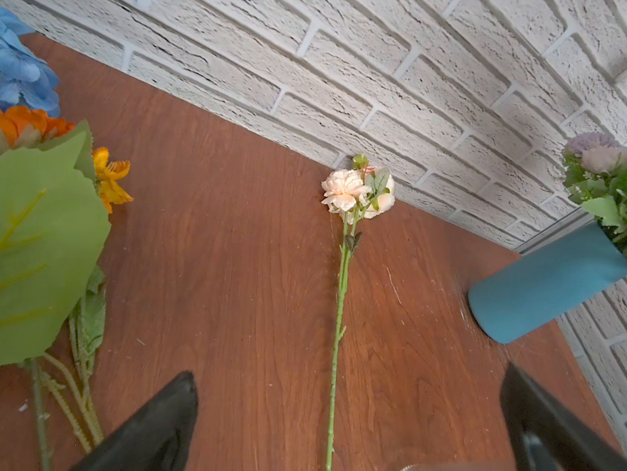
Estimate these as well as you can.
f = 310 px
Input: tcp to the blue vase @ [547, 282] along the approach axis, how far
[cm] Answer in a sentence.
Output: In the gripper's forward direction, the gap from the tips to the blue vase @ [547, 282] measures 27.9 centimetres.
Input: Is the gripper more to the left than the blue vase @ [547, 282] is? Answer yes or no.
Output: Yes
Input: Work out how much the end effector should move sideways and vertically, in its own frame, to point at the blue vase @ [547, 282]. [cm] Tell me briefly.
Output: It's 28.2 centimetres right and 19.5 centimetres down.
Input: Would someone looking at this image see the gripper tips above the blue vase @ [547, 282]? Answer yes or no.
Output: No.
